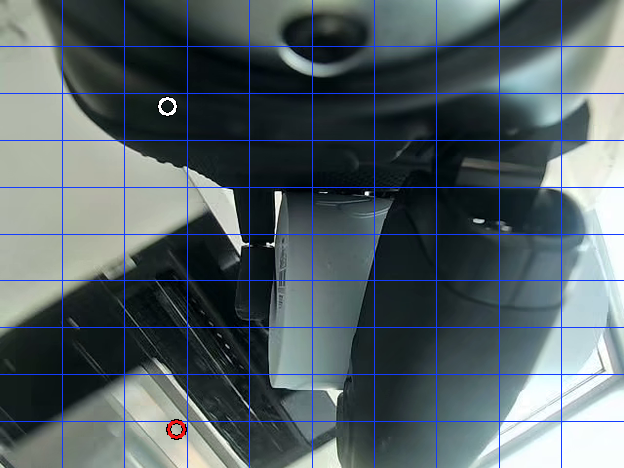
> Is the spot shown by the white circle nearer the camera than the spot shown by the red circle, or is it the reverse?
spot shown by the white circle
